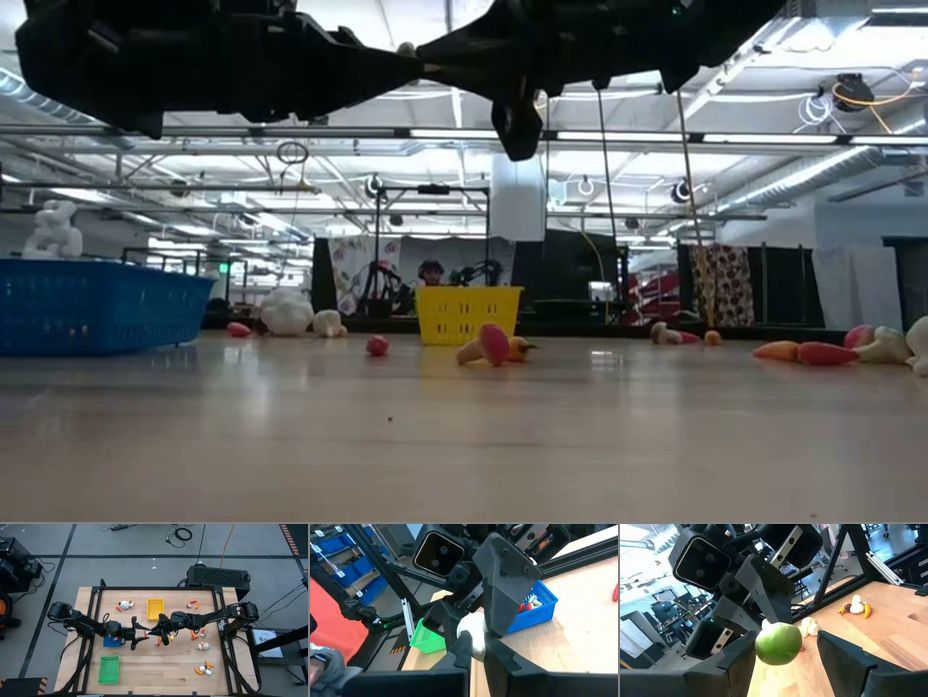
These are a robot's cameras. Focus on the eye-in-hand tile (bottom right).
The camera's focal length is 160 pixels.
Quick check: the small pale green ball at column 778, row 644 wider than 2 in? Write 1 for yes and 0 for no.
0
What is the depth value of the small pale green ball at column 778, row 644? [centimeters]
Looks like 9.0 cm.
